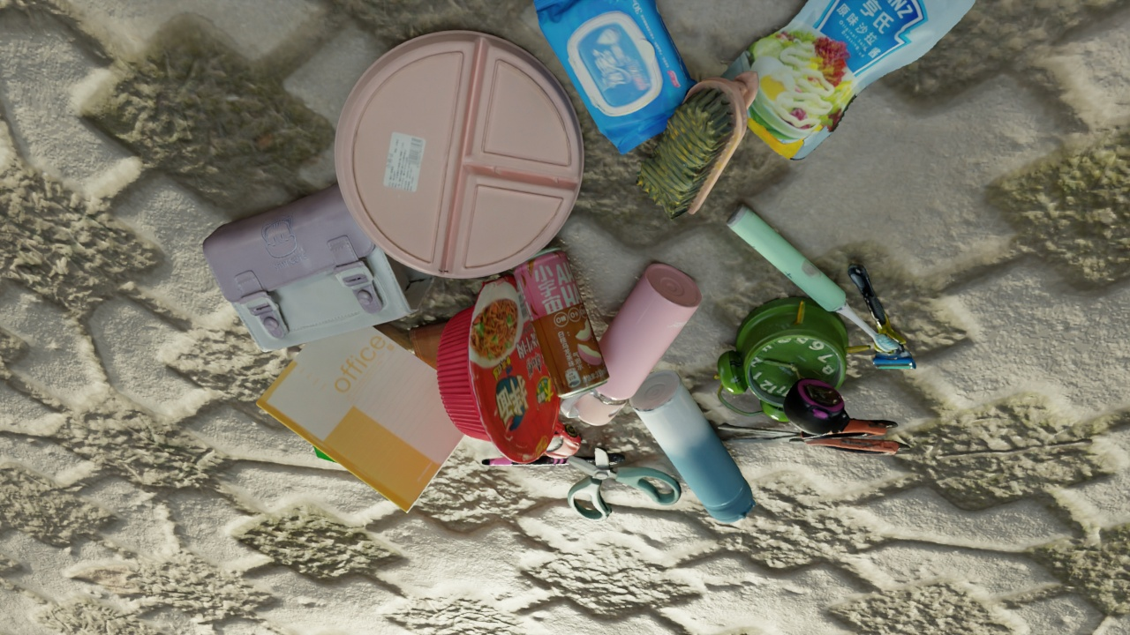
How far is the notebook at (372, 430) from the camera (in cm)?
88.8
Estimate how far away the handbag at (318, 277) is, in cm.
84.3
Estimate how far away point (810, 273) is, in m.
0.790
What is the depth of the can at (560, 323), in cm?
82.2
